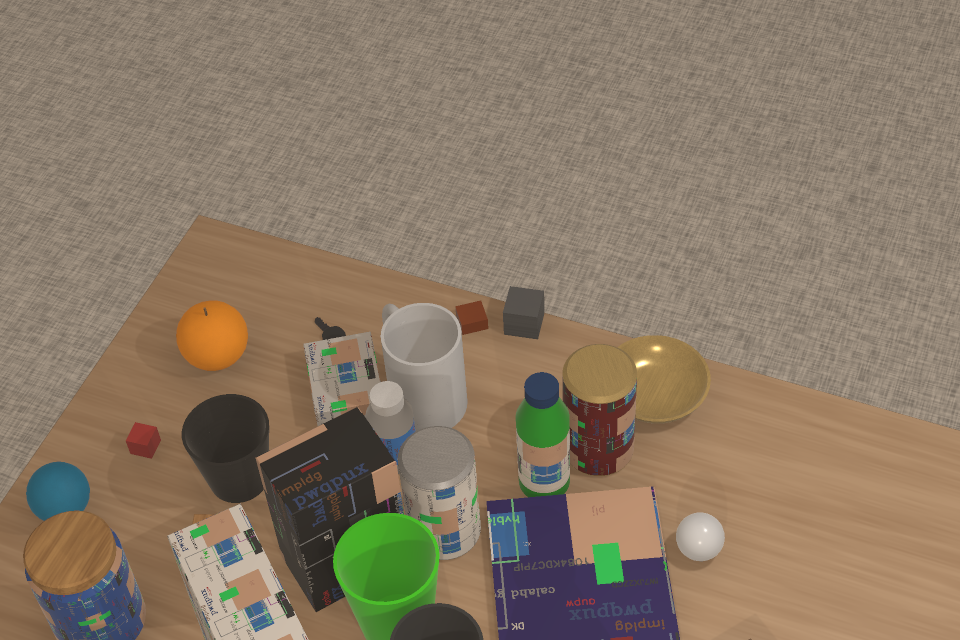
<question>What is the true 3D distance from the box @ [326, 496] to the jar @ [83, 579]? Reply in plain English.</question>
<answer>The jar @ [83, 579] lies at a distance from the box @ [326, 496] of about 0.7 ft.</answer>
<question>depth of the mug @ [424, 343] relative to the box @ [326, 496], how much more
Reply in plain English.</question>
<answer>In this image, the mug @ [424, 343] is behind the box @ [326, 496] by roughly 0.8 ft.</answer>
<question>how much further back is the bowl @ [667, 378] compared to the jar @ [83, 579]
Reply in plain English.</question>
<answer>How much farther the bowl @ [667, 378] is than the jar @ [83, 579] from the camera: 0.8 ft.</answer>
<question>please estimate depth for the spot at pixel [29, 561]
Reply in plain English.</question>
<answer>Measured from the camera, the spot at pixel [29, 561] is 4.5 ft away.</answer>
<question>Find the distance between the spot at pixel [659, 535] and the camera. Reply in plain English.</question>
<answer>In camera coordinates, the spot at pixel [659, 535] has a depth of 4.8 ft.</answer>
